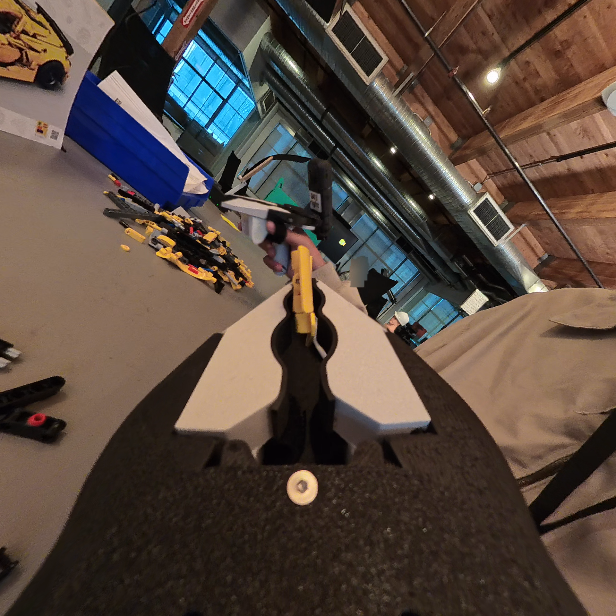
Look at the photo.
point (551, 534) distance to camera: 18.3 cm.
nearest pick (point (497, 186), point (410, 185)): Point (497, 186).
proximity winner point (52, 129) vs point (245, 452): Point (245, 452).
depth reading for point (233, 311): 39.4 cm.
